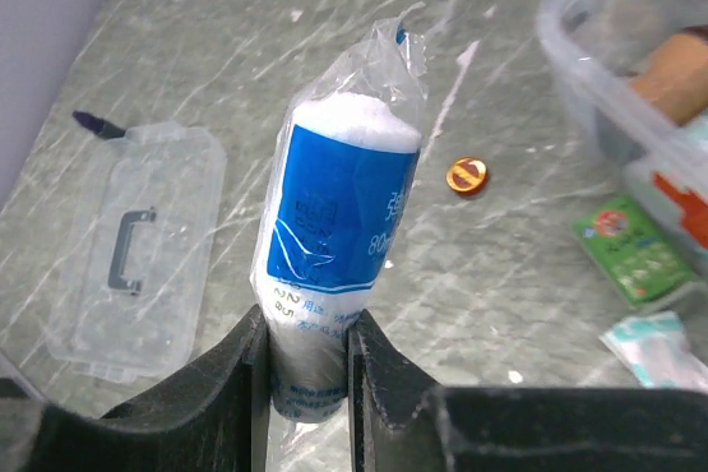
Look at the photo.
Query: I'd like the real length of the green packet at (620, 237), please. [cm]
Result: 5.9 cm
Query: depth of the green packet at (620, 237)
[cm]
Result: 26.9 cm
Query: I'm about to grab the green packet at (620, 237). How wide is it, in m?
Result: 0.034 m
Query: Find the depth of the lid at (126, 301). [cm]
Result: 47.2 cm
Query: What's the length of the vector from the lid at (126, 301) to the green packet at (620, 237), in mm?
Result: 408 mm
